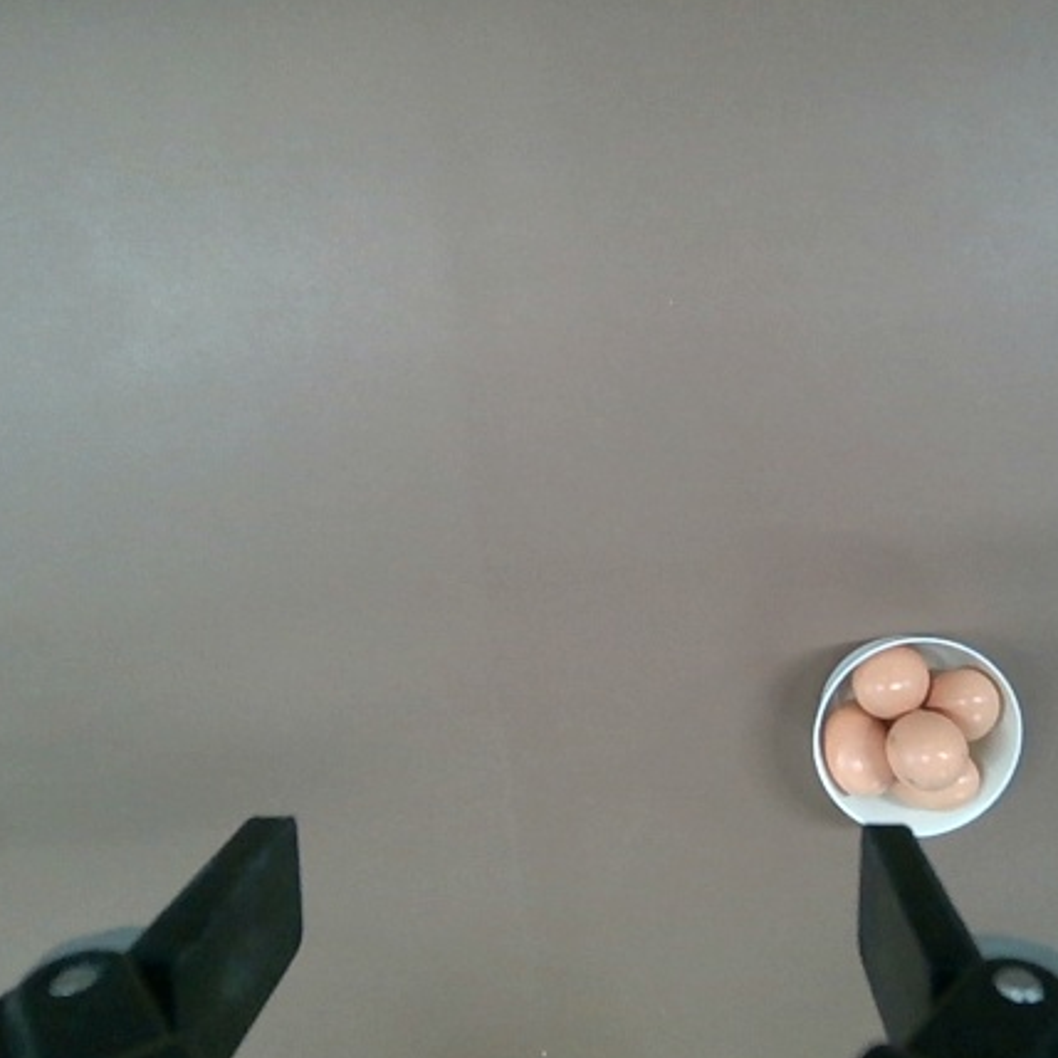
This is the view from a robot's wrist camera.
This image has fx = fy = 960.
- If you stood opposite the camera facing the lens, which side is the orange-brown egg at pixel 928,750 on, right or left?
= left
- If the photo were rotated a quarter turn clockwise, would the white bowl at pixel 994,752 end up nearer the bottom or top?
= bottom
